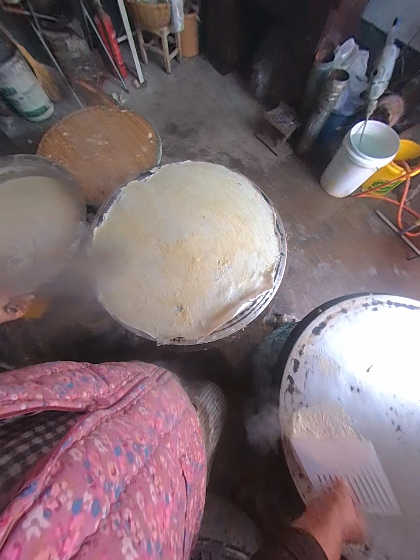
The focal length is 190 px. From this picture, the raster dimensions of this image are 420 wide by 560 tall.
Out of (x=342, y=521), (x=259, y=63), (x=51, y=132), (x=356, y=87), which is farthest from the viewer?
(x=259, y=63)

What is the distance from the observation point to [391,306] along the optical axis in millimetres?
561

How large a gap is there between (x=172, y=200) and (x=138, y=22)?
6.325 ft

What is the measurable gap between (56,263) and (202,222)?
1.700 ft

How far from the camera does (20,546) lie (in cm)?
9.6

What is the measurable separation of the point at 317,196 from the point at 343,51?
0.903 meters

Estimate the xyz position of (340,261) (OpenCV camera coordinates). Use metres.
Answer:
(0.948, -0.134, 1.413)

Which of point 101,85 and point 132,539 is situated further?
point 101,85

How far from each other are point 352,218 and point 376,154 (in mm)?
426

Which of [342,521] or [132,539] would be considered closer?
[132,539]

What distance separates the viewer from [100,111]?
0.989 metres

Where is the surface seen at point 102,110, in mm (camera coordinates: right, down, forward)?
(-549, -865, 991)

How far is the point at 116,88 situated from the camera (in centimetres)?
175.1

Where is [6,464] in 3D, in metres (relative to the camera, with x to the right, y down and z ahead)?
(-0.135, 0.122, 0.129)

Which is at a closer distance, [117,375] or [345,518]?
[117,375]

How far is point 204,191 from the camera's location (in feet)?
2.213

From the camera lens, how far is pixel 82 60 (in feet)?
5.166

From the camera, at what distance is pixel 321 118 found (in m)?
1.346

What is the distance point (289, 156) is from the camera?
1697mm

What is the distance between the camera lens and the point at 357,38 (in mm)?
1268

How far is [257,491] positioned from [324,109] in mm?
2302

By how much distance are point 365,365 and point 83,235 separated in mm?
923

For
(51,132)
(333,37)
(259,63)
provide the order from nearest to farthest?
(51,132)
(333,37)
(259,63)
